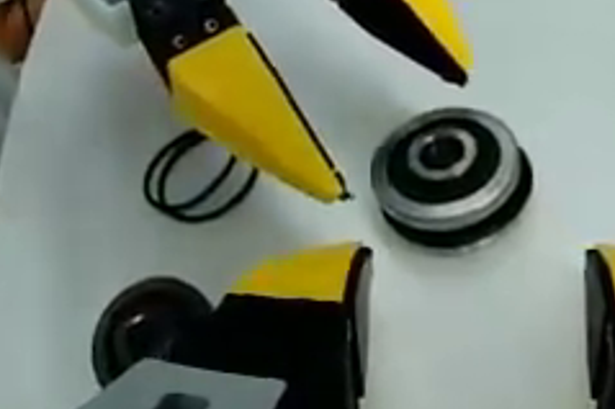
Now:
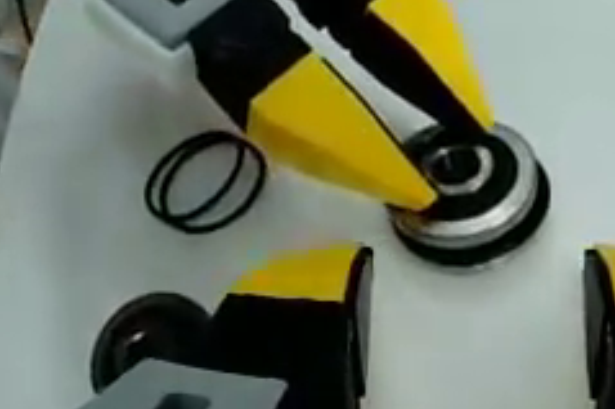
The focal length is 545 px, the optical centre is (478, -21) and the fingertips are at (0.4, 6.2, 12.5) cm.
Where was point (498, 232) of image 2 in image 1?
[482, 215]
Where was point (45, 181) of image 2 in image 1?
[45, 172]
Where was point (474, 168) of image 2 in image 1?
[458, 154]
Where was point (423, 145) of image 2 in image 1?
[411, 133]
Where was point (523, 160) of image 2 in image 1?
[506, 146]
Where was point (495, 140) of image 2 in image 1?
[478, 126]
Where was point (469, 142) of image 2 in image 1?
[453, 128]
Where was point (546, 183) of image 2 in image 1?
[529, 169]
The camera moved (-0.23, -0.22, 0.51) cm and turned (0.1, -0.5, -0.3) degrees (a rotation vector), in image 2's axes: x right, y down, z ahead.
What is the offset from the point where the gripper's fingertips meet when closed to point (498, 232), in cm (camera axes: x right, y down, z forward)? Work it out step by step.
Same point in image 1: (482, 215)
Lens distortion: too large to triangulate
Depth ~ 12.3 cm
Right of the camera ~ 0.5 cm
Down from the camera ~ 6.2 cm
Offset = (right, down, depth) - fingertips = (0.5, 6.2, 12.3) - (0.4, 6.2, 12.5) = (0.1, 0.0, -0.2) cm
Between the fingers? yes
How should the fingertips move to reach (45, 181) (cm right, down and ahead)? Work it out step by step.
Same point in image 1: (45, 172)
Lens distortion: too large to triangulate
Depth ~ 16.2 cm
Right of the camera ~ -18.1 cm
Down from the camera ~ 8.4 cm
Offset = (right, down, depth) - fingertips = (-18.1, 8.4, 16.2) - (0.4, 6.2, 12.5) = (-18.5, 2.2, 3.7) cm
Between the fingers? no
